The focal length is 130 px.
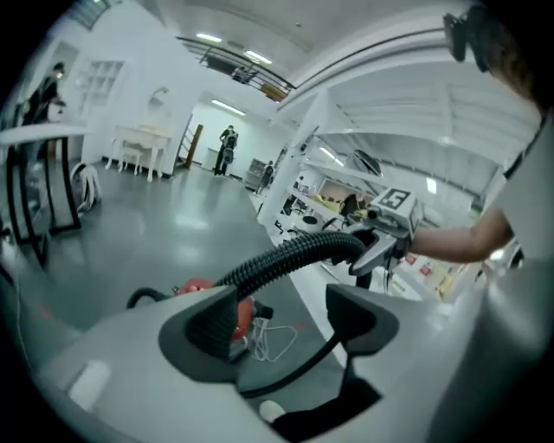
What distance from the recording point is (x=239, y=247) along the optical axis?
4.541ft

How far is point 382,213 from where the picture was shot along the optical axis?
22.2cm

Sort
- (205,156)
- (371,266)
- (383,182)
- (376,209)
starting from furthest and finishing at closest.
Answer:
(205,156)
(383,182)
(376,209)
(371,266)

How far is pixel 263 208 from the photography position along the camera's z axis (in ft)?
6.831

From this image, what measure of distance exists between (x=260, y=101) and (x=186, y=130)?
263.2 cm

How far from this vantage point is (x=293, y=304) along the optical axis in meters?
0.983

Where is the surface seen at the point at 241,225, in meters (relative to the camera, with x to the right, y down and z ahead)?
(-0.566, 0.054, 1.839)

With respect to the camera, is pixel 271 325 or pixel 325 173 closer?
pixel 271 325

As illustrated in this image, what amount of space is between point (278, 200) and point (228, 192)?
1606mm

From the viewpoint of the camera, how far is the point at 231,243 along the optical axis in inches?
54.15

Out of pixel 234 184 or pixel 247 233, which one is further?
pixel 234 184

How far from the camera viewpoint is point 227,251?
48.77 inches

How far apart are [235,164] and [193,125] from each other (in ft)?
6.814

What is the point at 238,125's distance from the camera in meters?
4.027

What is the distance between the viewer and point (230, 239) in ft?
4.701

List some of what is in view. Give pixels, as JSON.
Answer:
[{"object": "hose", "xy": [294, 256]}]

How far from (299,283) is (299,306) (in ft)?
1.219

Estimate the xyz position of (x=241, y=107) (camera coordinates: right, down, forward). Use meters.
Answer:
(-1.365, -3.973, 3.591)
